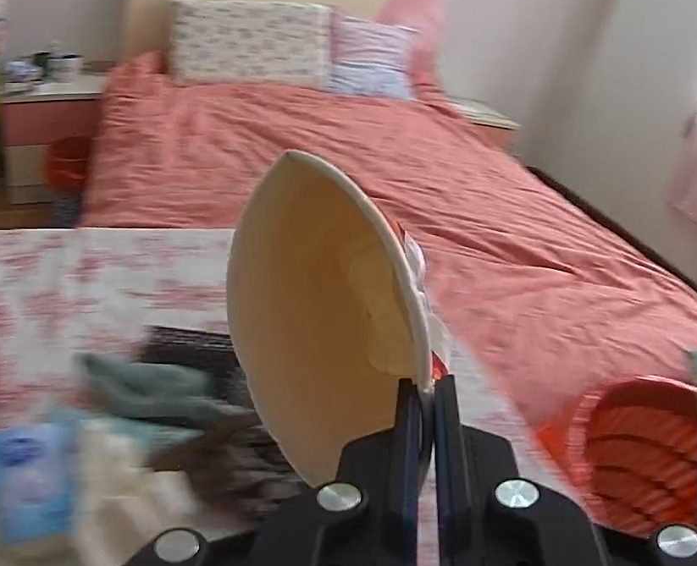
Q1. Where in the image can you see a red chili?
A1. no red chili in view

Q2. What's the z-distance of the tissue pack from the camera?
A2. around 223 mm

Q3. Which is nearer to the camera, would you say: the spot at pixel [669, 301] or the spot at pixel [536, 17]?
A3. the spot at pixel [669, 301]

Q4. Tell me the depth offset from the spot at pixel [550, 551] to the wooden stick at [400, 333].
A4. no wooden stick visible

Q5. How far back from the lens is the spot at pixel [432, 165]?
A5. around 1635 mm

